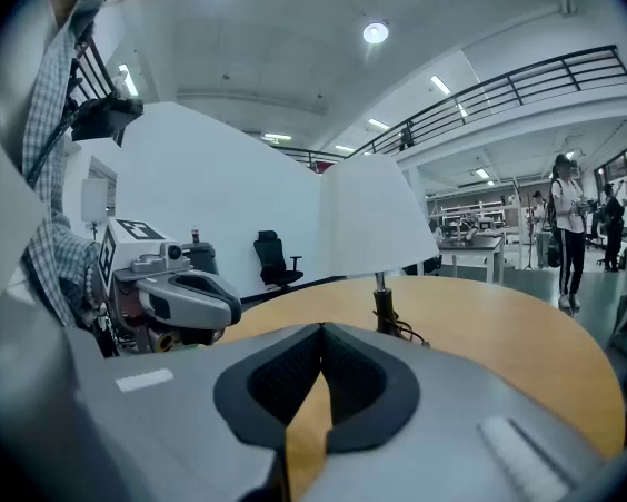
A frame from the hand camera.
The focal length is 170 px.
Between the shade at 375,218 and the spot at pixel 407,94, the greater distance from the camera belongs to the spot at pixel 407,94.
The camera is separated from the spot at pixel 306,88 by 3.69 m.
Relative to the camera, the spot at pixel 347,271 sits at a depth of 0.19 m.
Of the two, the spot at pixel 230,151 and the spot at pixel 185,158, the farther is the spot at pixel 230,151.
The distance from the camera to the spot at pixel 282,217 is 2.68 m.
